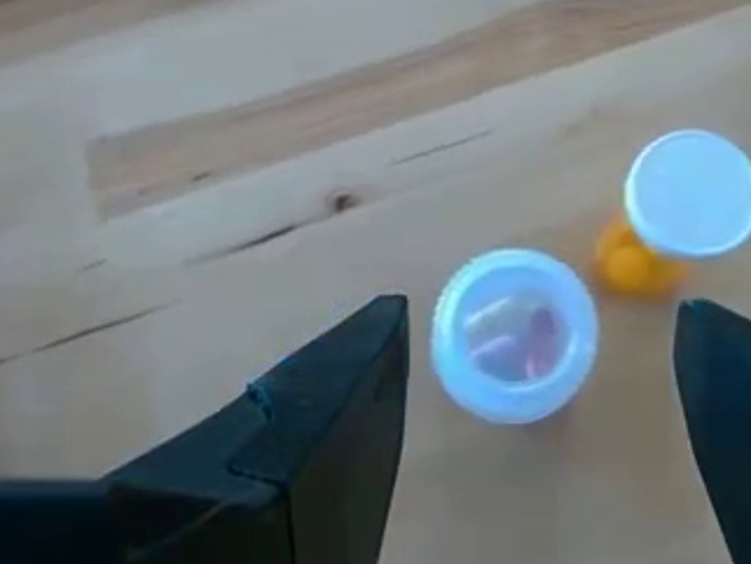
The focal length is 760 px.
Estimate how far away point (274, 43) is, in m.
0.223
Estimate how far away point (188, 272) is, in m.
0.202
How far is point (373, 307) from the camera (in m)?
0.101
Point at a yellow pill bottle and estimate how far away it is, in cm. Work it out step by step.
Location: (693, 186)
Edges: (624, 192), (732, 247)
Apparent size = √((732 - 624)² + (247 - 192)²) = 121 px
Real size ≈ 2.3 cm
Depth = focal length · real size / apparent size = 760 · 2.3 / 121 = 14.4 cm
